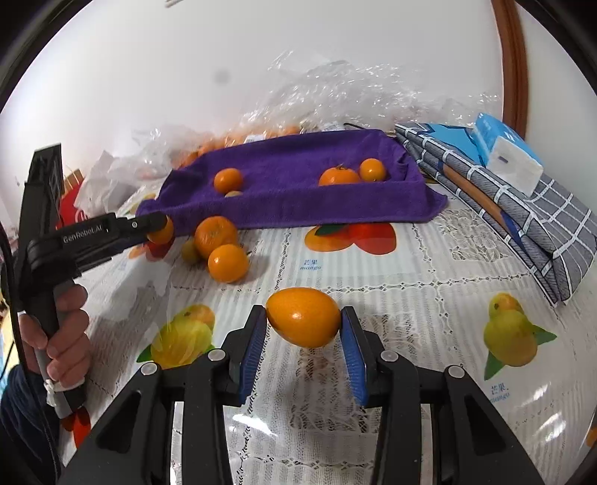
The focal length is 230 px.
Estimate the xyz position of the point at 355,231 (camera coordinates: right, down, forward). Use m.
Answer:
(0.049, -0.021, 0.210)

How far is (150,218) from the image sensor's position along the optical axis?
17.7 cm

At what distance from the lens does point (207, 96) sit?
1.428 feet

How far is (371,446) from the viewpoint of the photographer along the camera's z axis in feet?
0.275

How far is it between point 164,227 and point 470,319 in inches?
10.71

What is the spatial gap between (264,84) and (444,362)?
1.878 feet

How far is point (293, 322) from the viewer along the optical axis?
4.15 inches

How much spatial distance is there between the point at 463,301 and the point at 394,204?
0.354 feet

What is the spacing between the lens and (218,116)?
47.2 centimetres

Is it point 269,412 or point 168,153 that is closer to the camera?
point 269,412

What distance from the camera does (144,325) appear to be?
161 mm

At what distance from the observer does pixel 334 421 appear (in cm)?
9.8

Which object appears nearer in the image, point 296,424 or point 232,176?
point 296,424

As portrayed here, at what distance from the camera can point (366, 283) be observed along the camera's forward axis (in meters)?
0.166

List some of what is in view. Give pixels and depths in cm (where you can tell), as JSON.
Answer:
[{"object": "blue tissue pack", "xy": [507, 149]}, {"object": "small yellow fruit", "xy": [190, 252], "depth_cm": 20.0}, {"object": "fruit-print lace cloth", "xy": [410, 269]}, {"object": "oval orange fruit", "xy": [303, 321], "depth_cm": 10.5}, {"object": "folded grey checked cloth", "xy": [522, 208]}]

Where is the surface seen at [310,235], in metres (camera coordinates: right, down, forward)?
(0.007, -0.017, 0.215)

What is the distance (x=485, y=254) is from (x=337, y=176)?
0.163 metres

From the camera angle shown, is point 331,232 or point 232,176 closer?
point 331,232
